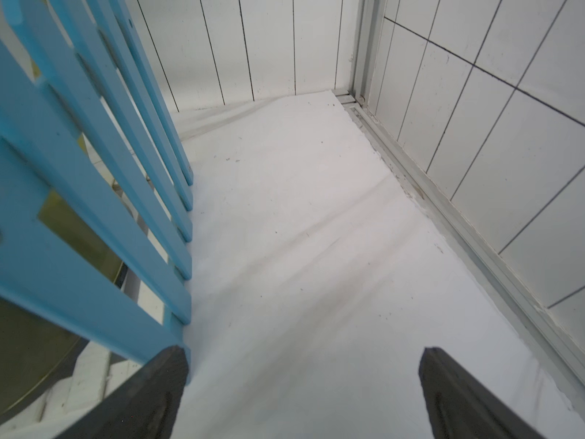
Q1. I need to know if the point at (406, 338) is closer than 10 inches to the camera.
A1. yes

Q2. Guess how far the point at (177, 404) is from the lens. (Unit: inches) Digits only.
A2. 3.5

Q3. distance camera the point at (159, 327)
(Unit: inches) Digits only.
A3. 5.5

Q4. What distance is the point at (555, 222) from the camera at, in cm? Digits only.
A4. 19.8

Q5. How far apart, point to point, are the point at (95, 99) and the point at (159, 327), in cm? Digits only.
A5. 11.2

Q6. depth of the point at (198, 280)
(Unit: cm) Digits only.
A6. 20.8

